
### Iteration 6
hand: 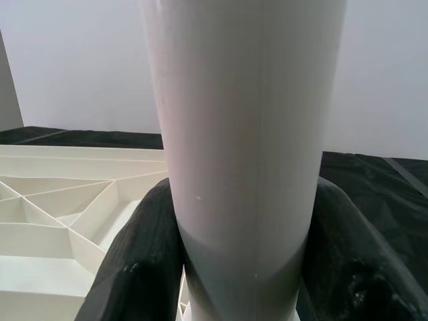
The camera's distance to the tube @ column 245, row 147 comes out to 5 cm.

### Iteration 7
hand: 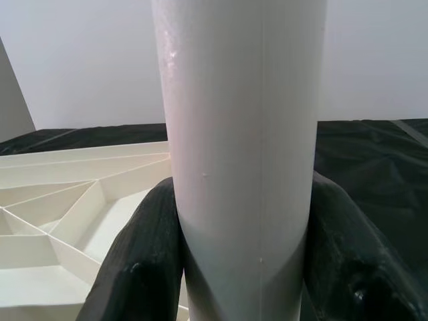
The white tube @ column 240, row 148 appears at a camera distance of 6 cm.
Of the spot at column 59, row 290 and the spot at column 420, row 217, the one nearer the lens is the spot at column 59, row 290.

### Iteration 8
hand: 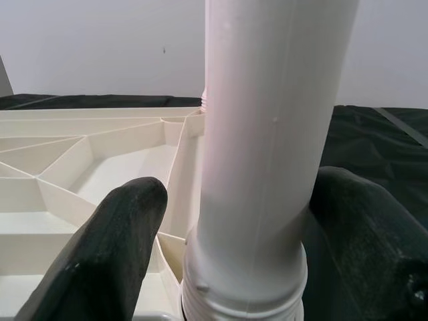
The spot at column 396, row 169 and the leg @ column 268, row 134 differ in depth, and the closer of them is the leg @ column 268, row 134.
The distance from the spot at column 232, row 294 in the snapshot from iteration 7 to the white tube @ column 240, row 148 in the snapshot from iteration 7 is 4 cm.
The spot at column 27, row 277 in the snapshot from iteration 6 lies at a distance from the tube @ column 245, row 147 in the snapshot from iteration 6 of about 24 cm.

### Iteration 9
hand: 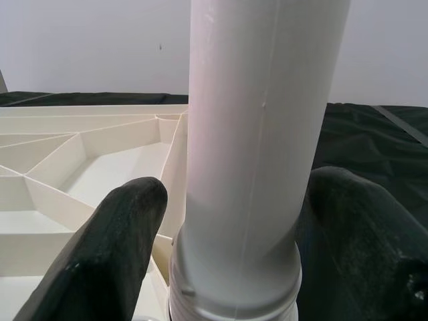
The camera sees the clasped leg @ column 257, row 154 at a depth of 7 cm.

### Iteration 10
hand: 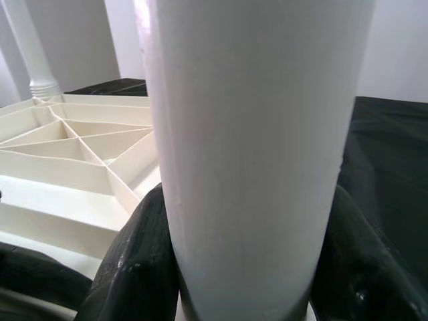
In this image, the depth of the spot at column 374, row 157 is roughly 27 cm.
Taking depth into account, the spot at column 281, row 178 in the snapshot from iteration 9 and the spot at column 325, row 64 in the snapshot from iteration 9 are 3 cm apart.
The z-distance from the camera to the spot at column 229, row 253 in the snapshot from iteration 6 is 6 cm.
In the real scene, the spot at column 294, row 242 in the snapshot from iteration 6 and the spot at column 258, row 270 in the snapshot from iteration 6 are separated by 1 cm, point to point.
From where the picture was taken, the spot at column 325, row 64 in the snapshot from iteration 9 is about 6 cm away.
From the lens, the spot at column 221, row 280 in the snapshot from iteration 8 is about 8 cm away.
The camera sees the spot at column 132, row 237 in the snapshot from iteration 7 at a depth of 6 cm.
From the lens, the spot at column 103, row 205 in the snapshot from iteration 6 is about 30 cm away.
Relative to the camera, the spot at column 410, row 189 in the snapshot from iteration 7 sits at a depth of 27 cm.
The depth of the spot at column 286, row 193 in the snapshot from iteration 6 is 6 cm.
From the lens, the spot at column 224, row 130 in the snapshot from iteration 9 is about 7 cm away.
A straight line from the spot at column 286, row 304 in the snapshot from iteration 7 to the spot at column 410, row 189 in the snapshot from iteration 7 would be 27 cm long.
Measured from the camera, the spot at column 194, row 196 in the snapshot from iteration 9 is 8 cm away.
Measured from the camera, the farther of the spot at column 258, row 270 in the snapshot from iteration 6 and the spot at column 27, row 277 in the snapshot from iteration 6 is the spot at column 27, row 277 in the snapshot from iteration 6.
